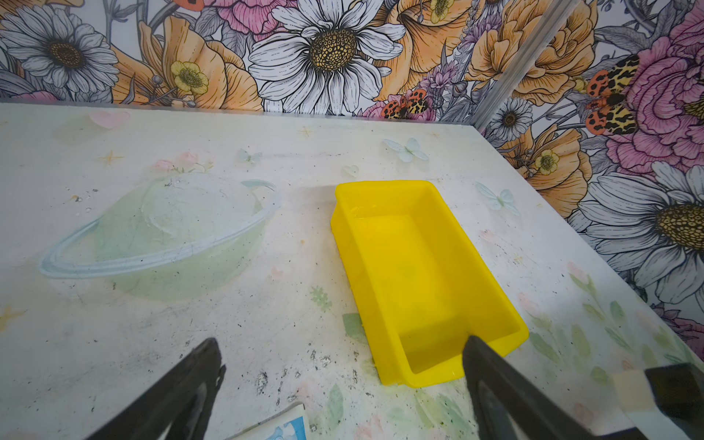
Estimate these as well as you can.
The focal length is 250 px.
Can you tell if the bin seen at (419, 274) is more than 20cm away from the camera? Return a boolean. true
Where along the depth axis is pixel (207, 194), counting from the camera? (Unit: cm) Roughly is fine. Roughly 37cm.
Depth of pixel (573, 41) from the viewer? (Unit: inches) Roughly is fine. Approximately 23in.
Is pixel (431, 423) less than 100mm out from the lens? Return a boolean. false
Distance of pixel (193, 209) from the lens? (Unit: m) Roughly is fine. It's 0.35m away.
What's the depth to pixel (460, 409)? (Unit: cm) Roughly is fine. It's 29cm away.
